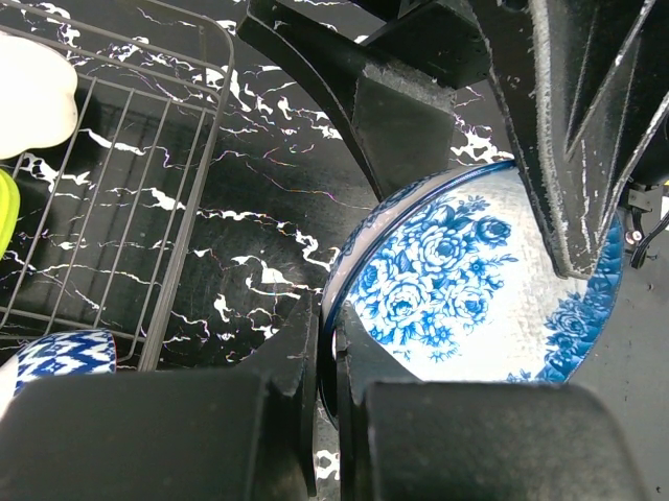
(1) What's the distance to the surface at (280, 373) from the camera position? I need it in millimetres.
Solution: Looking through the camera, the surface at (280, 373) is about 79 mm away.
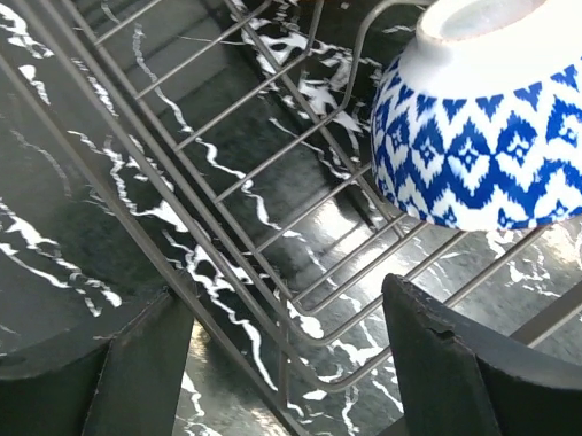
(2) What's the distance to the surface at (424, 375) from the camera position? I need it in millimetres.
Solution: Looking through the camera, the surface at (424, 375) is about 107 mm away.
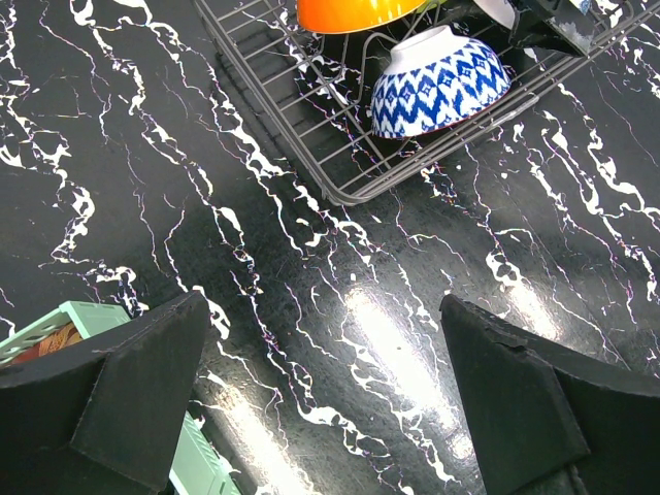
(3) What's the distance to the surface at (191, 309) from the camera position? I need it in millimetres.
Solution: Looking through the camera, the surface at (191, 309) is about 129 mm away.
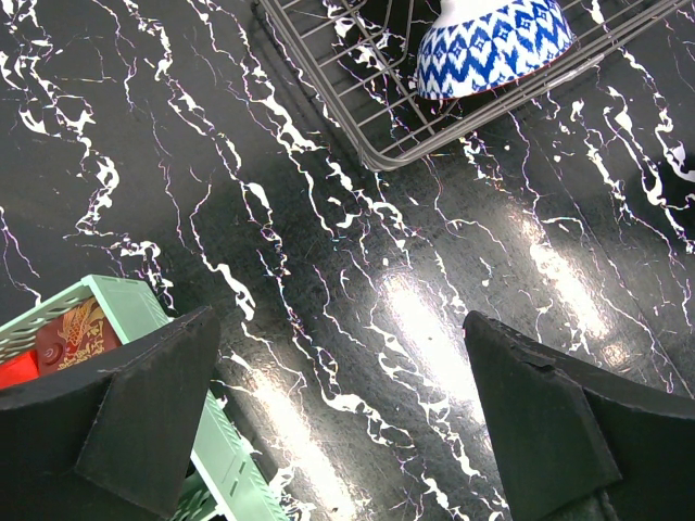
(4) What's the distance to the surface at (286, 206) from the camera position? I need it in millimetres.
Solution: Looking through the camera, the surface at (286, 206) is about 362 mm away.
